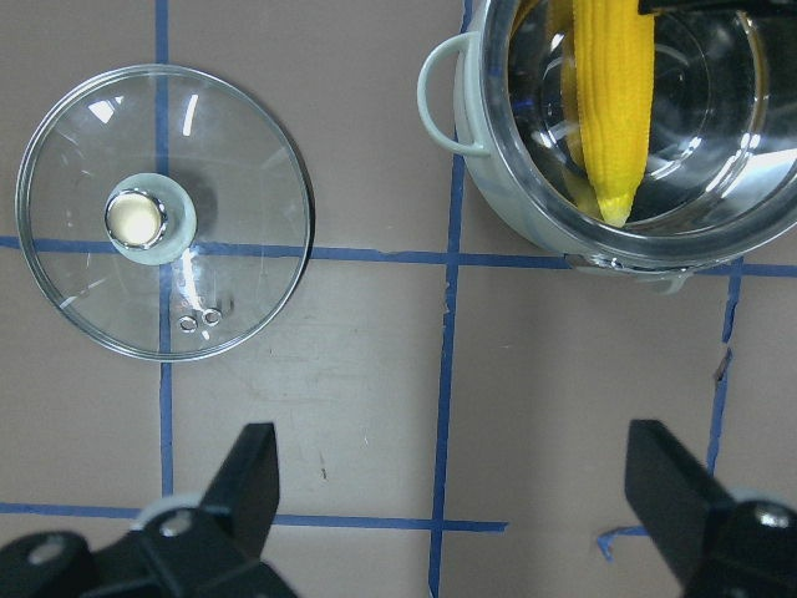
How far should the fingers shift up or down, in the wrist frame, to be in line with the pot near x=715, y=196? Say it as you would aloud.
Up by six centimetres.

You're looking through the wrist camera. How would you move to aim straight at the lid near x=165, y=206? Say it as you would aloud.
Left by twenty centimetres, then up by five centimetres.

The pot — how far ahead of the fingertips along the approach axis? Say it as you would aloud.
Twenty-seven centimetres.

